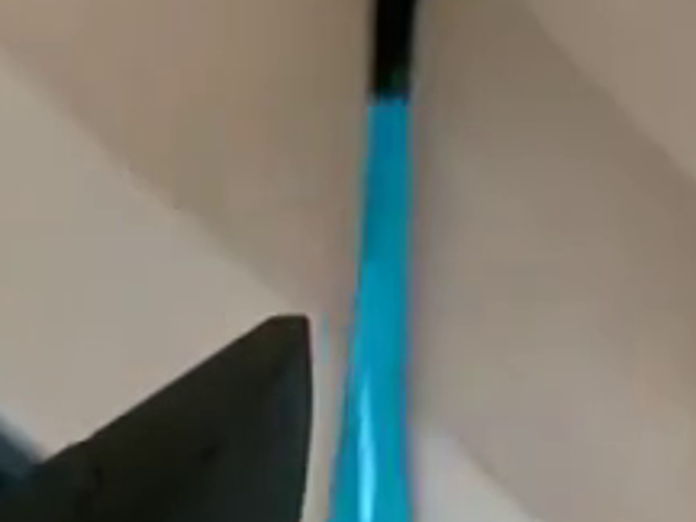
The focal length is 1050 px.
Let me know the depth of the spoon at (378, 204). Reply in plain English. I'd say 113 mm.
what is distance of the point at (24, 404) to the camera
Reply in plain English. The camera is 138 mm from the point at (24, 404).
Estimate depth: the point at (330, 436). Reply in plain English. Looks like 130 mm.
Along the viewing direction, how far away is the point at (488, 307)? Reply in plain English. Estimated at 120 mm.
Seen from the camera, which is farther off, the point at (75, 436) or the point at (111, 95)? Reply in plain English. The more distant is the point at (75, 436).
